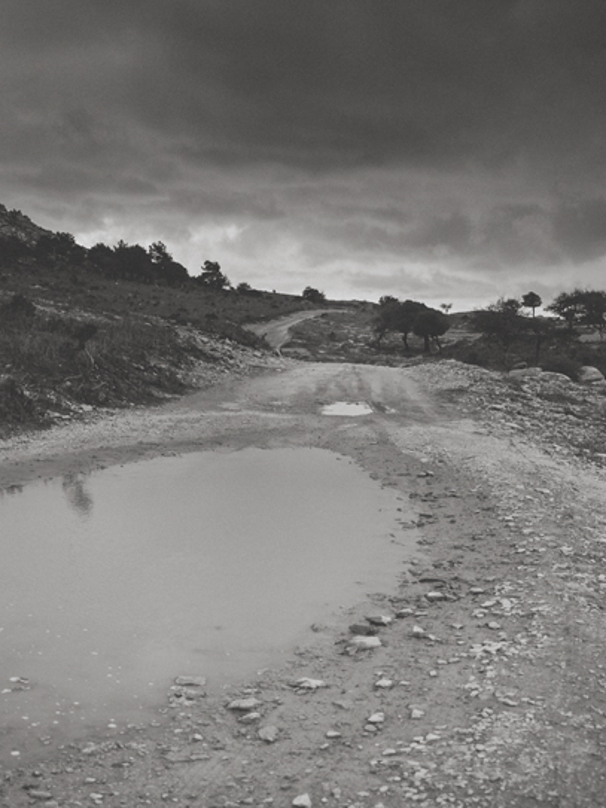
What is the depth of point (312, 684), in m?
6.824
